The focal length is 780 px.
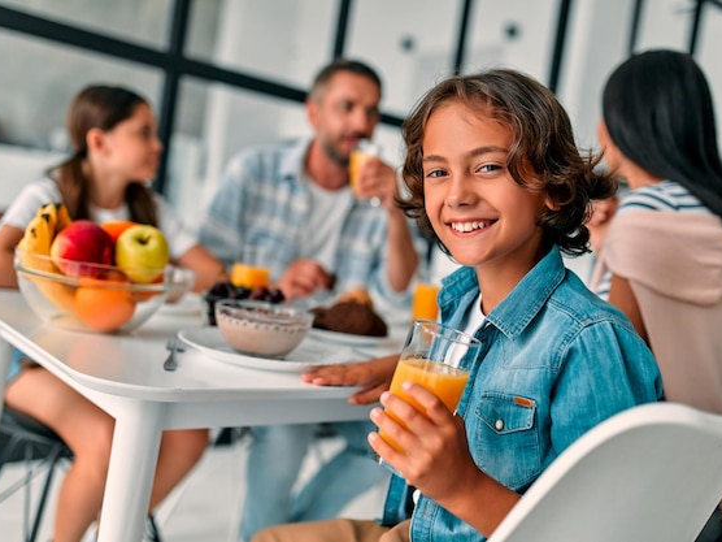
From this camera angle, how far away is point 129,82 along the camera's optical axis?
6318 mm

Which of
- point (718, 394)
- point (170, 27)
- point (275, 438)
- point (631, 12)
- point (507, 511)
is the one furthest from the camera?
point (631, 12)

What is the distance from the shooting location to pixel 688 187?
1.53 m

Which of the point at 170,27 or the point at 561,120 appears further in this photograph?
the point at 170,27

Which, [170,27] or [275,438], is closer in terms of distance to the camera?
[275,438]

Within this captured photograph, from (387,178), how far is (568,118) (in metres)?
1.08

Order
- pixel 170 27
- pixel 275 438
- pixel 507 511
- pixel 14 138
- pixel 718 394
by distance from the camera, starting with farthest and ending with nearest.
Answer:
pixel 14 138
pixel 170 27
pixel 275 438
pixel 718 394
pixel 507 511

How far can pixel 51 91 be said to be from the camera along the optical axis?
20.0 ft

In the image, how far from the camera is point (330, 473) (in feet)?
7.02

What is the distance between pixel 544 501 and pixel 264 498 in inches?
59.2

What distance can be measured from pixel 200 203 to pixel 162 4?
61.9 inches

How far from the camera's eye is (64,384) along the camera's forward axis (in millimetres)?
1607

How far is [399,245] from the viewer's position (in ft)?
8.02

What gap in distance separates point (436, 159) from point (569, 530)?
58cm

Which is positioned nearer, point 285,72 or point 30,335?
point 30,335

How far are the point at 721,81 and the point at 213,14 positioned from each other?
4.41 metres

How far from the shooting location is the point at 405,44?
6803 mm

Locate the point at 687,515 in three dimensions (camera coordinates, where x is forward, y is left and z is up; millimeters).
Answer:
(776, -328, -246)

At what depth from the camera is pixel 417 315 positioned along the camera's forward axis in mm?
1832

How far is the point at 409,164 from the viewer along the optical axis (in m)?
1.32

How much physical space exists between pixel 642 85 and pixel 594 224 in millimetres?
337

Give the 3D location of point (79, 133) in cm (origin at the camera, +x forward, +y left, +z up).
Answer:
(223, 80, 39)

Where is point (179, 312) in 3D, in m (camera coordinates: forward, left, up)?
(1.73, 0.40, -0.09)
